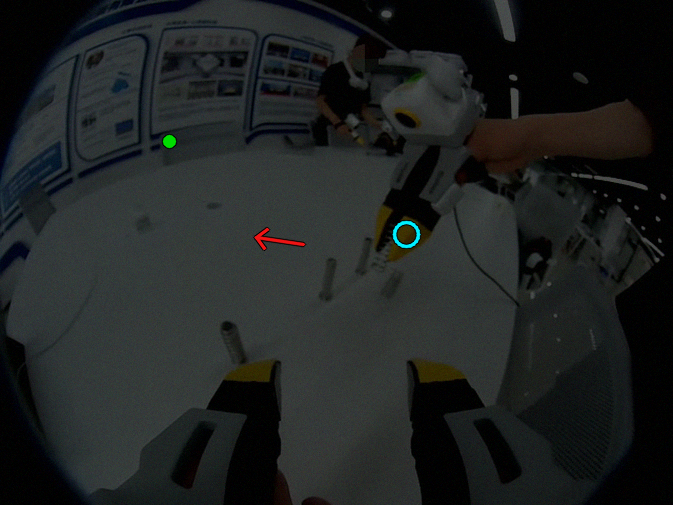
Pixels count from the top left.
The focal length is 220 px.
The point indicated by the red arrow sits 35.6 centimeters from the camera.
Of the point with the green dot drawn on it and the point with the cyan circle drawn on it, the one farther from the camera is the point with the green dot drawn on it.
